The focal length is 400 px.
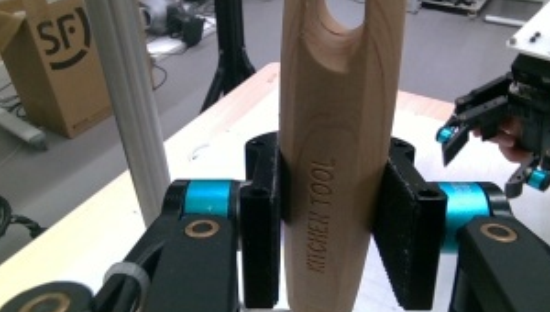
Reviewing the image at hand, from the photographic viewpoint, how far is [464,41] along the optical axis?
8.305 ft

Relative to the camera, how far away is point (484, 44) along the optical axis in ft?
8.188

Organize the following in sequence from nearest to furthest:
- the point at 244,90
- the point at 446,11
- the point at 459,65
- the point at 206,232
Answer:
the point at 206,232 < the point at 244,90 < the point at 459,65 < the point at 446,11

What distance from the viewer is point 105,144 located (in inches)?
67.11

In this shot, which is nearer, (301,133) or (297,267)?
(301,133)

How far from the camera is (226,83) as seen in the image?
159.1 cm

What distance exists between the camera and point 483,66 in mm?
2244

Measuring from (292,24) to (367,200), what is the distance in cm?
4.3

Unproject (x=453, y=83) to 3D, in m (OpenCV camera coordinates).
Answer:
(0.959, -0.389, 2.088)

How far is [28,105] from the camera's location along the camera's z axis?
5.707 feet

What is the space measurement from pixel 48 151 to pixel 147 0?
3.965 feet

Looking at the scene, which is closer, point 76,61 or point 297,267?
point 297,267

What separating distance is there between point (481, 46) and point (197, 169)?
2494 millimetres

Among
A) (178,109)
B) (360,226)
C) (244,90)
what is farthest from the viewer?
(178,109)

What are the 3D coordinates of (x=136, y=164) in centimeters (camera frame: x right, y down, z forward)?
(-6.7, 0.4, 19.6)

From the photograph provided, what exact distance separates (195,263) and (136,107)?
0.432 feet

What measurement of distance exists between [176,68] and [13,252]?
4.274ft

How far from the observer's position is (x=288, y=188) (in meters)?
0.093

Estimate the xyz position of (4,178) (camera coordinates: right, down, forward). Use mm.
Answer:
(-1018, 86, 1527)

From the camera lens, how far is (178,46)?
243.7cm

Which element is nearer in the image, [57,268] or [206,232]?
[206,232]

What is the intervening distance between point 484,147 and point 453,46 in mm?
2138

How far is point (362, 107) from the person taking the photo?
0.079 metres
